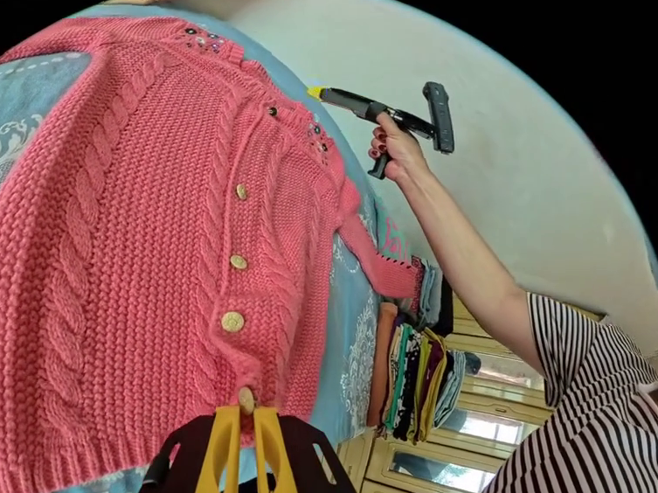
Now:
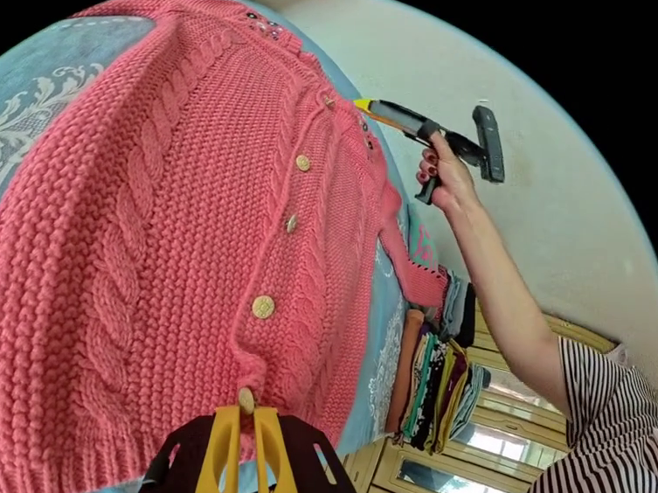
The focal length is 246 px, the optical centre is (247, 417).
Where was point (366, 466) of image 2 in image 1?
[358, 461]
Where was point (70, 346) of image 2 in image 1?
[33, 373]
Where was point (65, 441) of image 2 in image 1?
[35, 448]
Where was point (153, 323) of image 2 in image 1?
[100, 347]
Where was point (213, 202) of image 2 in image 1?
[148, 232]
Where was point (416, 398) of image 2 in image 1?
[395, 389]
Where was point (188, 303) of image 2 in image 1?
[131, 326]
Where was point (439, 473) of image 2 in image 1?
[434, 462]
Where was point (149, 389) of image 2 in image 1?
[102, 402]
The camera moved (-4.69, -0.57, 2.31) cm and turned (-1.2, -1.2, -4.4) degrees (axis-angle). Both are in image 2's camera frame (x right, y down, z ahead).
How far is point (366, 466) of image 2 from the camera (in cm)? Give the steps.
In image 1: (358, 461)
Lens distortion: too large to triangulate
Estimated depth ≈ 196.8 cm
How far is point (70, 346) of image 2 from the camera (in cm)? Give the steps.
In image 1: (33, 373)
Lens distortion: too large to triangulate
Estimated depth ≈ 11.1 cm
